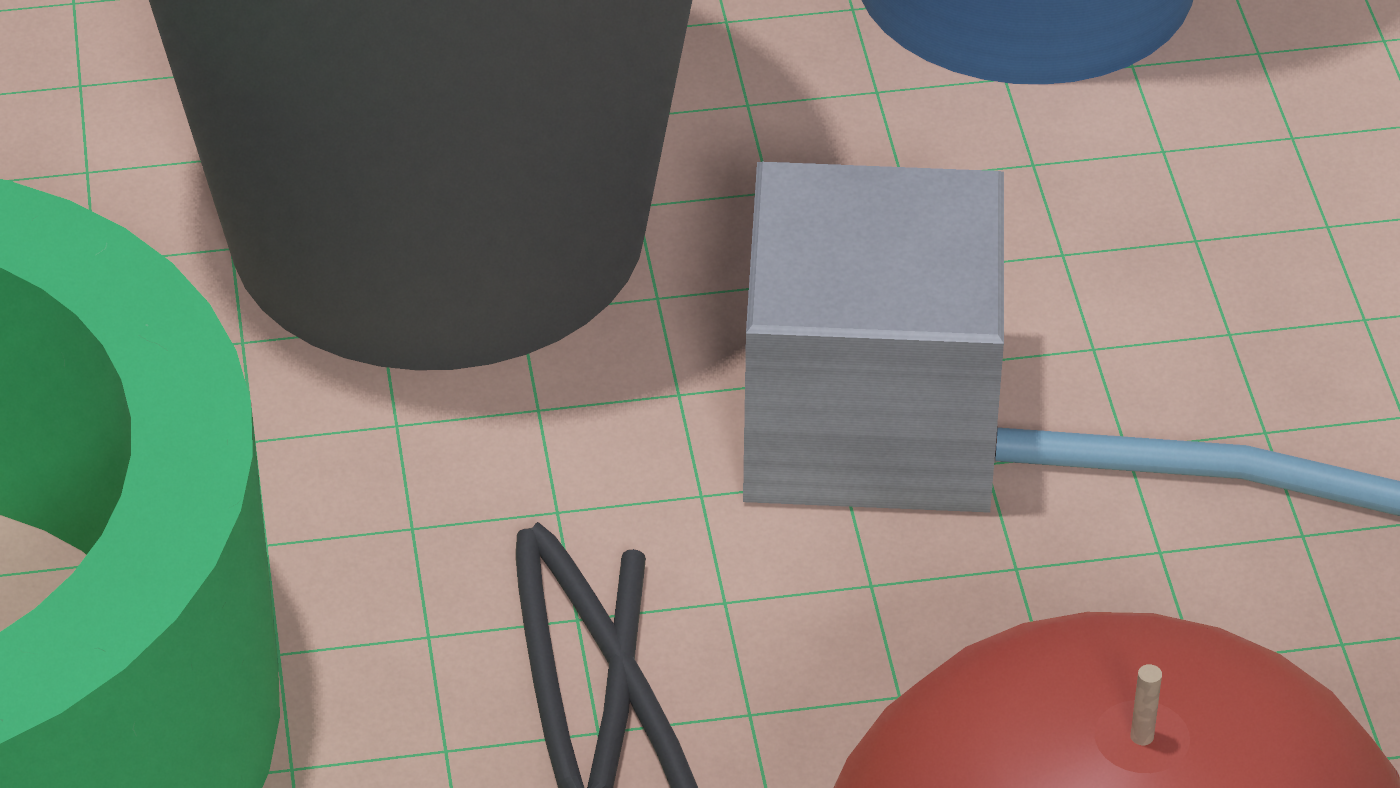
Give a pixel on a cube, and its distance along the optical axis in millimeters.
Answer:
[874, 336], 522 millimeters

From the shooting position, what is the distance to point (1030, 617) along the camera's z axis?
531 millimetres

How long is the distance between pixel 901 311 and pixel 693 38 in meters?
0.10

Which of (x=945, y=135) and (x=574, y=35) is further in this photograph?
(x=945, y=135)

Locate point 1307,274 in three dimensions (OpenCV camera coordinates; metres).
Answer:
(0.087, -0.017, 0.578)

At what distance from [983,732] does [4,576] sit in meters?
0.16

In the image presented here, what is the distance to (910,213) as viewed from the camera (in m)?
0.54

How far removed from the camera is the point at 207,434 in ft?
1.60

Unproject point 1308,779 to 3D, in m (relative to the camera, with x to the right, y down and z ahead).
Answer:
(0.065, 0.041, 0.432)

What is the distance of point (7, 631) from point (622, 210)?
4.99 inches

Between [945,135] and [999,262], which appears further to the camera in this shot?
[945,135]

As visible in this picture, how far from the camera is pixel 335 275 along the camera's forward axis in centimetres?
55.0

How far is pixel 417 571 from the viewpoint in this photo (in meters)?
0.54

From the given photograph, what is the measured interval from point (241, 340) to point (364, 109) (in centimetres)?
6.0

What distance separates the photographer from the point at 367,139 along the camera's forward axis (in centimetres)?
52.4

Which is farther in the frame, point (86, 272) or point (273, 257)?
point (273, 257)

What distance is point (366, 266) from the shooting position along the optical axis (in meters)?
0.55

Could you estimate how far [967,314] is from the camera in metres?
0.52
